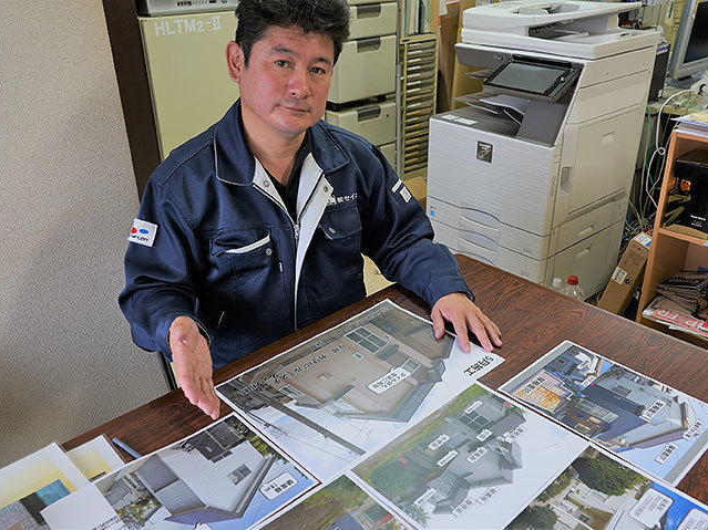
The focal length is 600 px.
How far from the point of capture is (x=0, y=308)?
138 centimetres

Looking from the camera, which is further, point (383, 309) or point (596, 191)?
point (596, 191)

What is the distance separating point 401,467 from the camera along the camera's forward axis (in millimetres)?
836

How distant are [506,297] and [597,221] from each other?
1.43 metres

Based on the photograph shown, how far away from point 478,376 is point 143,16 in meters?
1.31

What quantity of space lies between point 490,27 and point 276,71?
4.75ft

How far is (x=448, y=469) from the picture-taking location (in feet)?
2.73

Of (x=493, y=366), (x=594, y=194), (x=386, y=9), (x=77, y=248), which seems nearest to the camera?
(x=493, y=366)

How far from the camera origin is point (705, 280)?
2.22 meters

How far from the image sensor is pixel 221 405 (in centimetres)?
97

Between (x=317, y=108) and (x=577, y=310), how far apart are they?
0.67m

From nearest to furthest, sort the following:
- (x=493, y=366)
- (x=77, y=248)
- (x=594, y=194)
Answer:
(x=493, y=366) < (x=77, y=248) < (x=594, y=194)

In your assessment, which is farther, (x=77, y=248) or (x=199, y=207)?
(x=77, y=248)

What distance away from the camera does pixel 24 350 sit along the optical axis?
145cm

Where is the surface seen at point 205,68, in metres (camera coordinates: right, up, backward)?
(-0.43, 0.58, -1.77)

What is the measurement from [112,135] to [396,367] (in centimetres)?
91

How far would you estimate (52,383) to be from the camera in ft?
4.97

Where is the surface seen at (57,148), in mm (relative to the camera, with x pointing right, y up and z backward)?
(-667, 262, -1371)

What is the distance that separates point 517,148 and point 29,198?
1.62 meters

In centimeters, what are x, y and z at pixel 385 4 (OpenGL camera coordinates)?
(16, 134, -310)

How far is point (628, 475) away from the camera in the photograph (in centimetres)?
81

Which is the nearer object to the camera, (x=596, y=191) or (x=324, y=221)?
(x=324, y=221)

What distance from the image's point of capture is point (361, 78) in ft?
10.4
